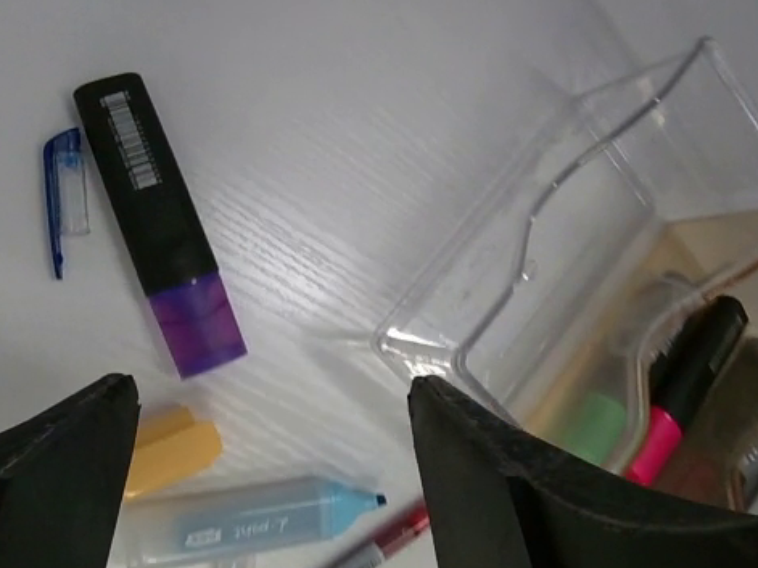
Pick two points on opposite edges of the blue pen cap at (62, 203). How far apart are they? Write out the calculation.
Physical size ≈ 1.4 cm
Endpoints: (46, 204), (88, 202)
Apparent size = sqrt((88 - 46)^2 + (204 - 202)^2) = 42 px
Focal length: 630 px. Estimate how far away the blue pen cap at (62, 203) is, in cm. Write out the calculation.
Distance = focal length * physical size / apparent size = 630 * 1.4 / 42 = 21.0 cm
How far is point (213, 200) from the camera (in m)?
0.23
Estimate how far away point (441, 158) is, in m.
0.26
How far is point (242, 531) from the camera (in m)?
0.23
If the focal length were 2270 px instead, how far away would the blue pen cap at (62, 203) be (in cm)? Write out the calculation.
Distance = focal length * physical size / apparent size = 2270 * 1.4 / 42 = 75.7 cm
